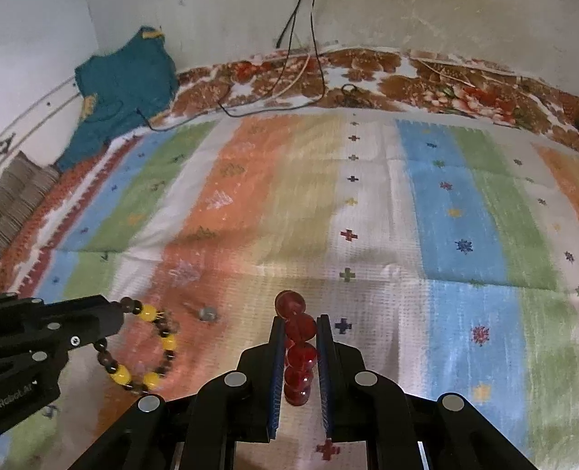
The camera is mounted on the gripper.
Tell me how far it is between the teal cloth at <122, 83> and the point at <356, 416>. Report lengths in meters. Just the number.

1.073

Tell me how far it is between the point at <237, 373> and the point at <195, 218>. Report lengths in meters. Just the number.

0.338

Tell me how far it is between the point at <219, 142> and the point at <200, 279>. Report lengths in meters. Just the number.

0.314

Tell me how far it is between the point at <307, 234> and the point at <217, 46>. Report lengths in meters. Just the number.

0.875

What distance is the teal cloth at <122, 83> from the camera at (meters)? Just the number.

0.741

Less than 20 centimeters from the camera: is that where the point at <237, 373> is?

yep

